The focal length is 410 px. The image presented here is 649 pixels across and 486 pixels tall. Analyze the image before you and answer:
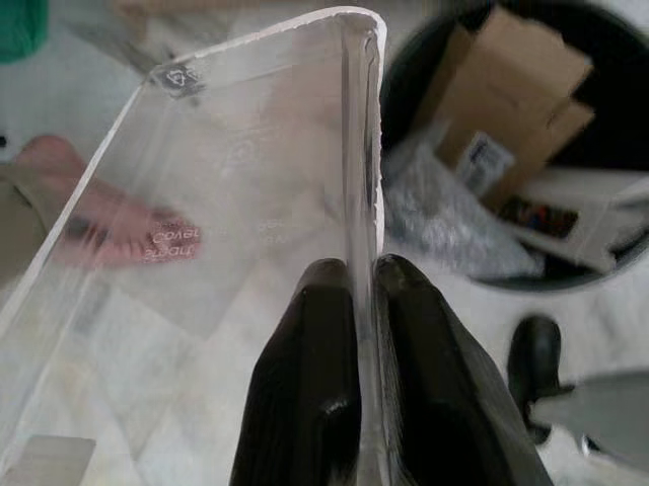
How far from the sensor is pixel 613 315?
0.630m

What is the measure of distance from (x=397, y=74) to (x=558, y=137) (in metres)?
0.172

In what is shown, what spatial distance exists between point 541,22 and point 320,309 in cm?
45.1

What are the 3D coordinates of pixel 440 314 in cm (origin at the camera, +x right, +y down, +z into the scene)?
(1.9, 1.2, 7.1)

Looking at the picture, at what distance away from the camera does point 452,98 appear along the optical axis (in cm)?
45.0

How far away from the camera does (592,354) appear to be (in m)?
0.630

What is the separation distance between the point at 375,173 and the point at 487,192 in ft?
1.468

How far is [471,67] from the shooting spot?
41.1 centimetres

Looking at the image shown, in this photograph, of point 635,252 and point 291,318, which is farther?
point 635,252

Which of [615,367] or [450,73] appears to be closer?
[450,73]

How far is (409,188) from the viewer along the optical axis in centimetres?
38.4

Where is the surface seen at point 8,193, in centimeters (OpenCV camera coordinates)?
(-26.6, -4.1, 34.0)

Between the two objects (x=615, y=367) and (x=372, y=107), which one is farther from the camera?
(x=615, y=367)

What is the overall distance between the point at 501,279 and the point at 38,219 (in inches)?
16.19

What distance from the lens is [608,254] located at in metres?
0.362

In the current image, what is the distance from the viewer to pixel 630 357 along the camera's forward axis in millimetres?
625

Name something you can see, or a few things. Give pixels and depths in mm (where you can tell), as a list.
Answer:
- cardboard box (507, 85): 404 mm
- clear plastic container (224, 203)

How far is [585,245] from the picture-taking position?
1.245 feet
